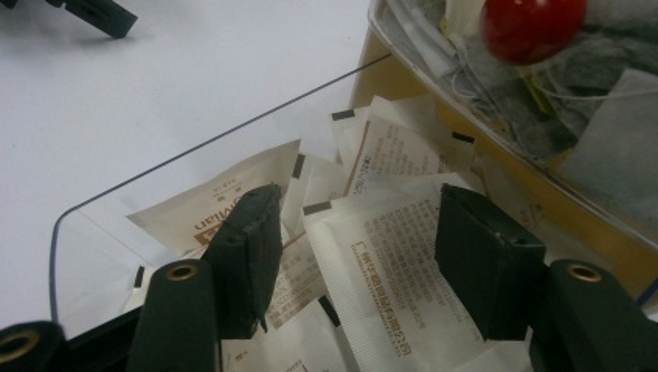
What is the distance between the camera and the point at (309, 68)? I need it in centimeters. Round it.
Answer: 27
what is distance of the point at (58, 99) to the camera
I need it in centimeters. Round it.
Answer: 21
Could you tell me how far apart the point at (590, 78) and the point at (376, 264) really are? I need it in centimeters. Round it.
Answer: 7
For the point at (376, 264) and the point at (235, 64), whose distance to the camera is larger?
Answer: point at (235, 64)
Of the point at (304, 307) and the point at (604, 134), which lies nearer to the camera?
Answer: point at (604, 134)
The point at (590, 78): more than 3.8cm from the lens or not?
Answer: Yes
